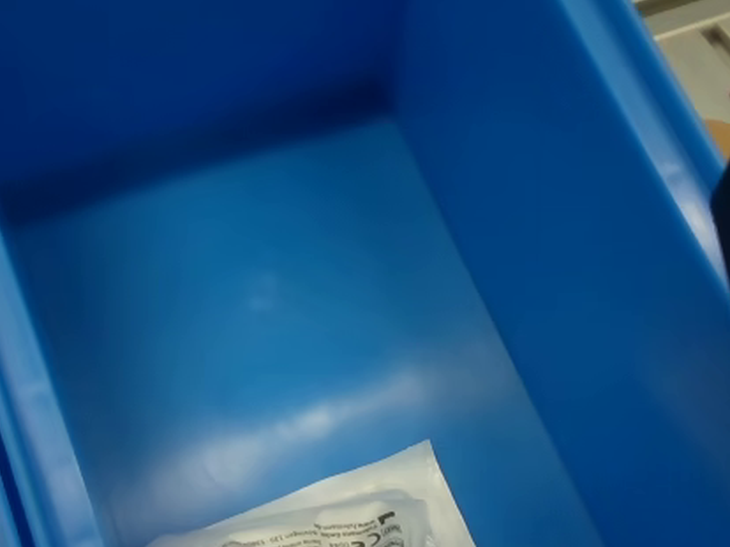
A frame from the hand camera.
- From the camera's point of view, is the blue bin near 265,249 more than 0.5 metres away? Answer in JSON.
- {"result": false}
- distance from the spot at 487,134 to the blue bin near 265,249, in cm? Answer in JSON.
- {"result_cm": 8.1}
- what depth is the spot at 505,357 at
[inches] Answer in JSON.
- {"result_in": 13.2}
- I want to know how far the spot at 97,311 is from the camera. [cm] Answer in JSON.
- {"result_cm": 32.7}
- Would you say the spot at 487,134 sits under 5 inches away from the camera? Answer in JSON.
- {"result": false}
